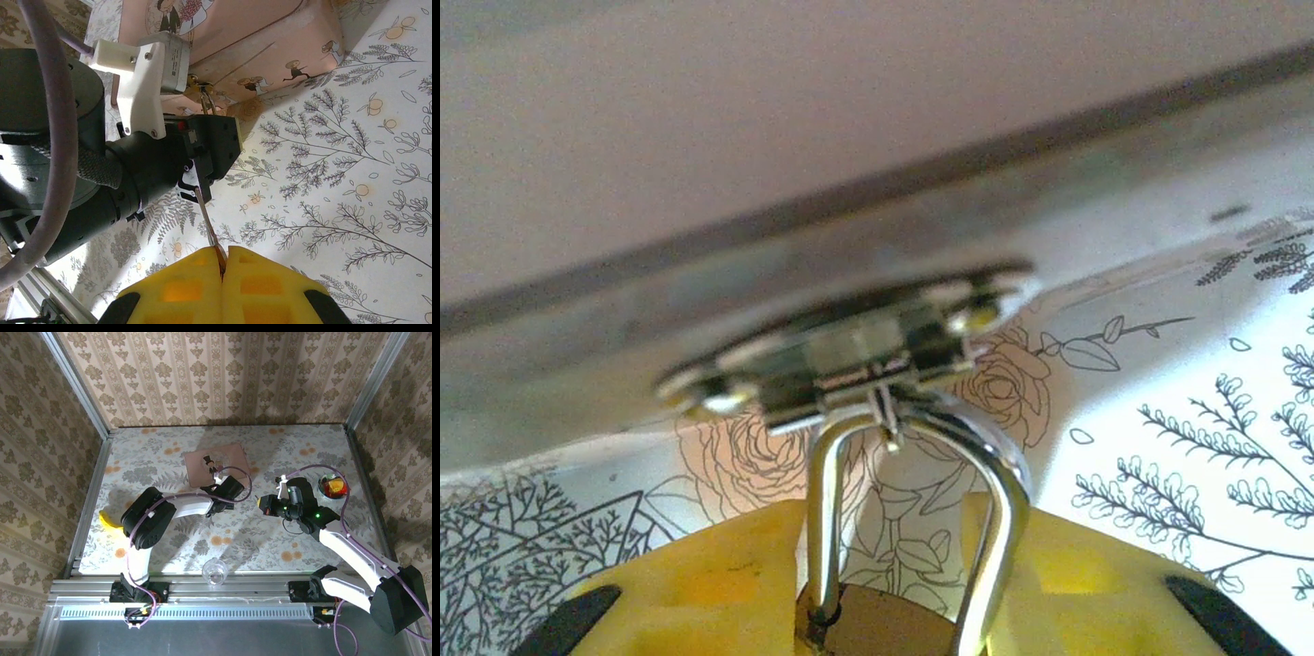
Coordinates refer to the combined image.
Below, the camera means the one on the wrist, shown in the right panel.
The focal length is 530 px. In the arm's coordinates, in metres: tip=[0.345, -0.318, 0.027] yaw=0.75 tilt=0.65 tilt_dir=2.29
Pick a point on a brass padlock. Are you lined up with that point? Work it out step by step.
Brass padlock: at (878, 623)
Going straight down, the gripper lands at: (891, 516)
Gap right in the picture ≈ -0.002 m
Gap up in the picture ≈ -0.017 m
Picture right, in the arm's axes = (cos(yaw), sin(yaw)) = (cos(0.75), sin(0.75)) = (0.732, 0.682)
Picture up, in the arm's axes = (-sin(yaw), cos(yaw)) = (-0.682, 0.732)
Move = gap right * picture right + gap up * picture up = -0.002 * (0.732, 0.682) + (-0.017) * (-0.682, 0.732) = (0.010, -0.014) m
Goal = tip + move = (0.345, -0.318) + (0.010, -0.014) = (0.355, -0.332) m
Length of the move = sqrt(0.010^2 + (-0.014)^2) = 0.017 m
Lined up (within 0.02 m)? 0.017 < 0.02, so yes
